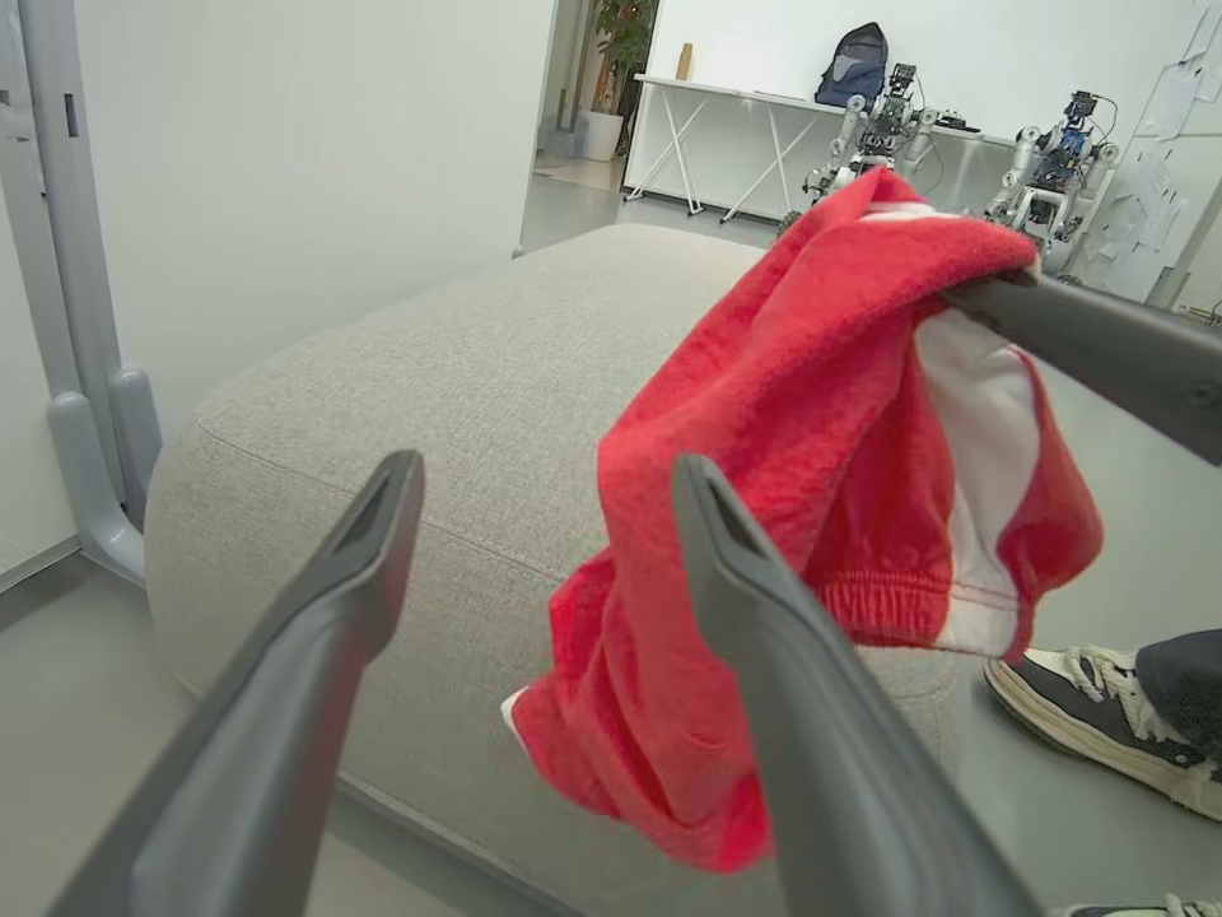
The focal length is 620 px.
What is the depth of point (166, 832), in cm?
5.1
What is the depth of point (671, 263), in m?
0.864
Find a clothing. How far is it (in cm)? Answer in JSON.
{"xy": [864, 409], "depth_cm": 14.3}
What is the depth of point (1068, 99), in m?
2.783
